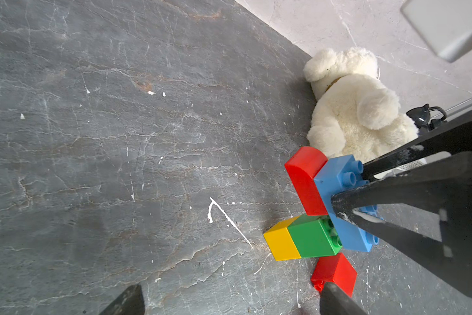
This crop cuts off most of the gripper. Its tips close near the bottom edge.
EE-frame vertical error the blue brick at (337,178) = 1.8 cm up
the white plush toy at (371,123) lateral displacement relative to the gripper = 18.4 cm right
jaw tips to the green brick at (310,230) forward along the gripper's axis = 9.1 cm
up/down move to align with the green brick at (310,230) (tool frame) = 4.0 cm down
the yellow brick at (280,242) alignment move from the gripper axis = 5.2 cm right, then 7.3 cm down
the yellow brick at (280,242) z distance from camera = 22.9 cm
